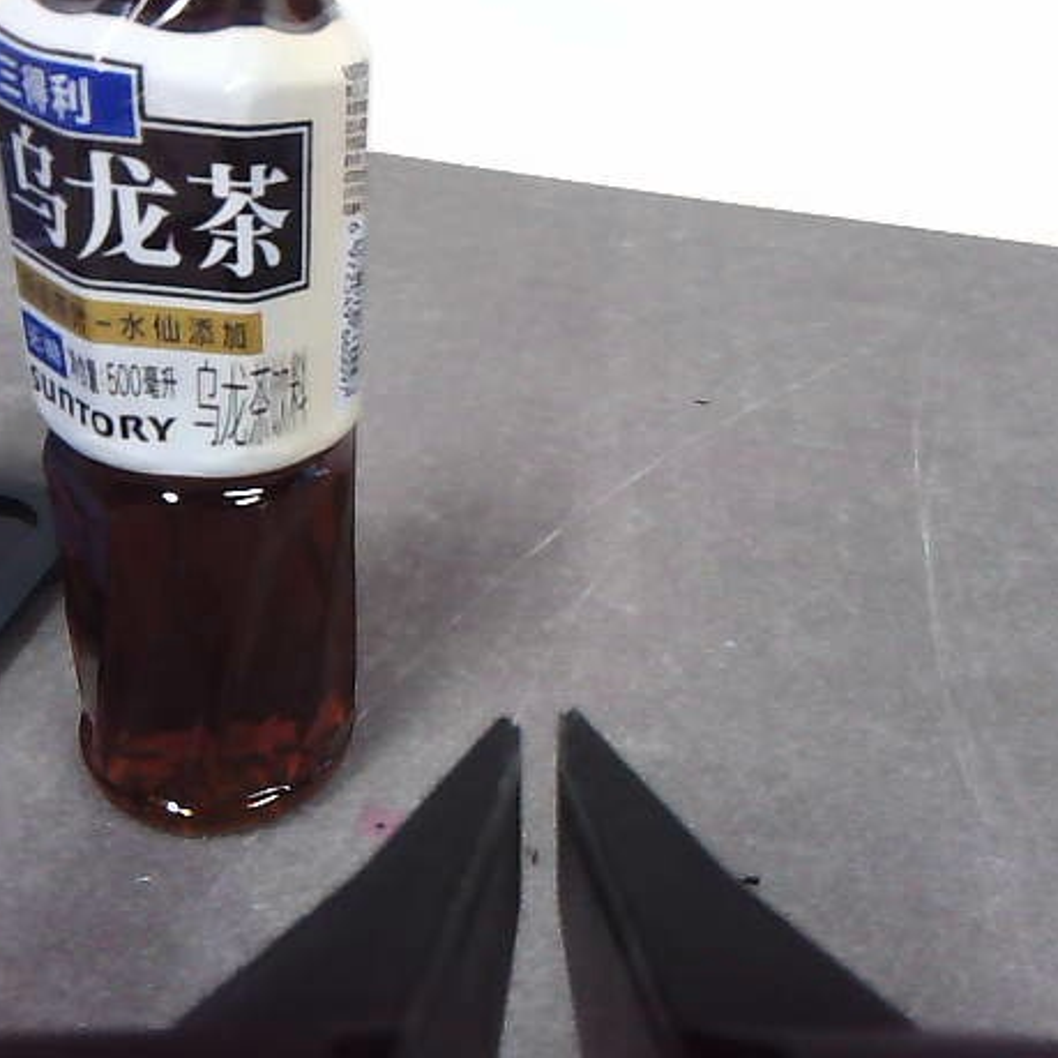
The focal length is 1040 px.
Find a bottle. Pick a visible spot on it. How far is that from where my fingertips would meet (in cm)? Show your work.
Where the fingertips would meet: pixel (542, 750), depth ~ 12.3 cm
Bottle: pixel (180, 91), depth ~ 15.1 cm
Ahead = object depth - fingertip depth = 15.1 - 12.3 = 2.8 cm
Right of the fingertips ~ -5.2 cm
Down from the fingertips ~ -8.9 cm
Straight-line distance = sqrt(ahead**2 + right**2 + down**2) = sqrt(2.8**2 + (-5.2)**2 + (-8.9)**2) = 10.7 cm
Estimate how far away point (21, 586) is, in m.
0.29
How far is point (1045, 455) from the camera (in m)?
0.45
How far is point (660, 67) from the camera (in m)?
0.64
